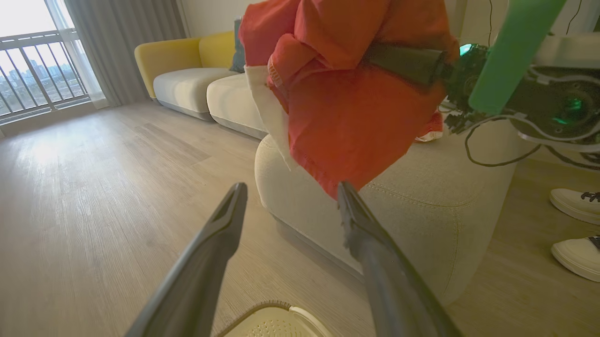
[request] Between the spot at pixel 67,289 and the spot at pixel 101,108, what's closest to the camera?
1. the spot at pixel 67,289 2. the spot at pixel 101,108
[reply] 1.
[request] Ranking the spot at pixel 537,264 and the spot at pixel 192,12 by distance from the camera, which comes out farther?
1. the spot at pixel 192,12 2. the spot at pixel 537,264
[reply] 1.
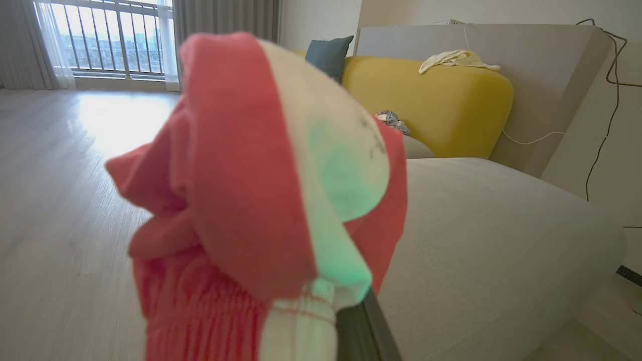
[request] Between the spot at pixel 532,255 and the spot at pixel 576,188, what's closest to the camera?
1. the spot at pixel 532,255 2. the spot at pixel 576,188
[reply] 1.
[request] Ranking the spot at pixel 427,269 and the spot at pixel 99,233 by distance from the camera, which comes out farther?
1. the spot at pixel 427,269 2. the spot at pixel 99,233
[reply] 2.
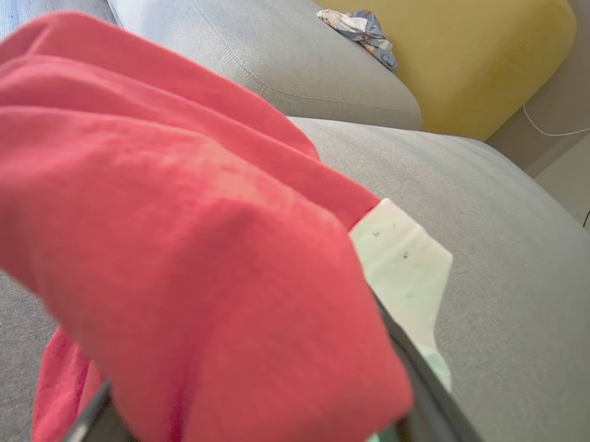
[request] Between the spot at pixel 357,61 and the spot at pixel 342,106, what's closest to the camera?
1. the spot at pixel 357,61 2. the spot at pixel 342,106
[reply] 2.
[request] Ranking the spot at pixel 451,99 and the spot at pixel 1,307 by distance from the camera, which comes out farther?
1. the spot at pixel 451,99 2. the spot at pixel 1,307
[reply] 1.
